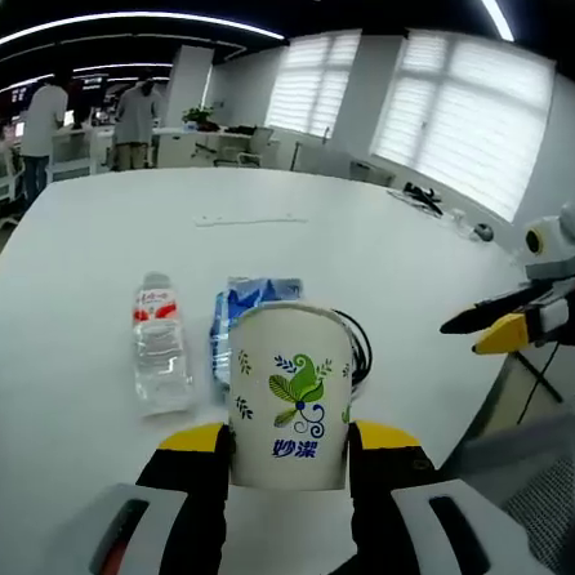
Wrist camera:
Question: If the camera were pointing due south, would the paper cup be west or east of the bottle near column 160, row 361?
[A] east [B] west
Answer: [B] west

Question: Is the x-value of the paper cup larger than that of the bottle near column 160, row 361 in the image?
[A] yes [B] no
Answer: [A] yes

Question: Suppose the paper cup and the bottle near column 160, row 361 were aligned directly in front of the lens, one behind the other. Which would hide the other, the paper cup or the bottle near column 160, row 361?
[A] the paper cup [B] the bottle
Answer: [A] the paper cup

